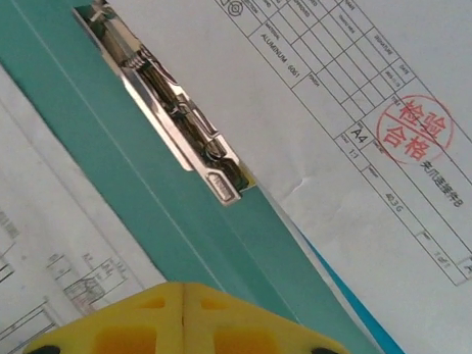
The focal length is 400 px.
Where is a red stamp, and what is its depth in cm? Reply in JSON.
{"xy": [414, 125], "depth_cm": 14.3}
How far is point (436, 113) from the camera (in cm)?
14.0
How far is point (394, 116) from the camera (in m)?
0.144
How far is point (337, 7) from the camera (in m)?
0.142
